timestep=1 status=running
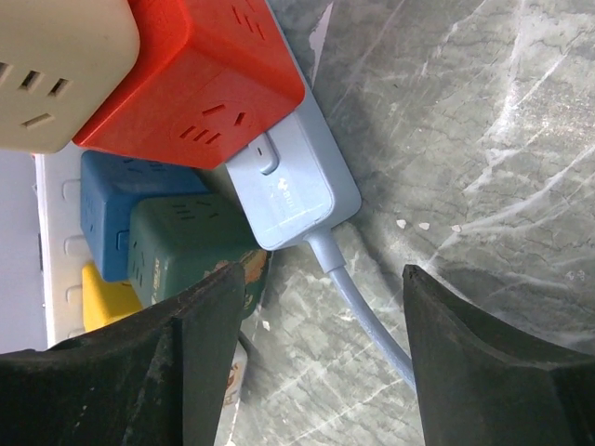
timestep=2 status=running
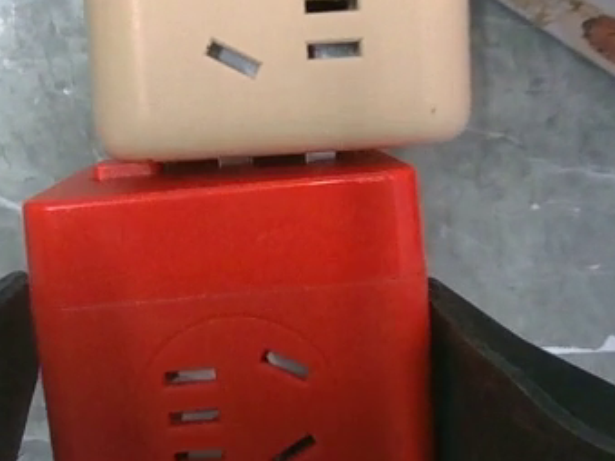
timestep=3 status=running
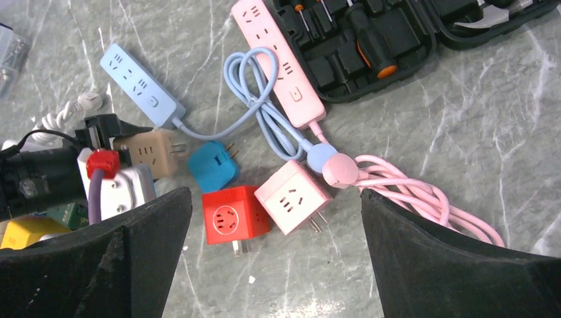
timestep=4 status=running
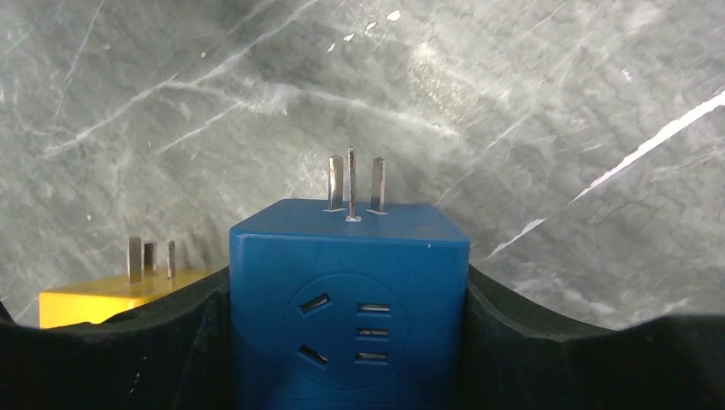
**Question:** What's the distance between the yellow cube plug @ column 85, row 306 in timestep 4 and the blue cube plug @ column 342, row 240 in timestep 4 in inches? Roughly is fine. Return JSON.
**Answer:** {"result_in": 5}

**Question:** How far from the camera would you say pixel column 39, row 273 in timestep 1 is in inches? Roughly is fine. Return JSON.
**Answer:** {"result_in": 29}

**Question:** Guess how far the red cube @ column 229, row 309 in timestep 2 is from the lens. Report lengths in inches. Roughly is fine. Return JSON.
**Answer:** {"result_in": 5}

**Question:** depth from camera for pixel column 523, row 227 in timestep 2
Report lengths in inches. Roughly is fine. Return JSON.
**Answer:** {"result_in": 7}

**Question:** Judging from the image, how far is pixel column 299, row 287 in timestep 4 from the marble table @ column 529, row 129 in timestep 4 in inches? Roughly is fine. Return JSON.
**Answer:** {"result_in": 4}

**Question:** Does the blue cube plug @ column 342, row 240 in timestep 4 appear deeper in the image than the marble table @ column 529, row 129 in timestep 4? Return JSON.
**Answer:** {"result": false}

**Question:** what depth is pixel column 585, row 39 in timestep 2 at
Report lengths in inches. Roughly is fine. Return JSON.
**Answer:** {"result_in": 6}

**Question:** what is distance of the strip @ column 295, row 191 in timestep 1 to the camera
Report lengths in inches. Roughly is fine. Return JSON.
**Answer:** {"result_in": 6}

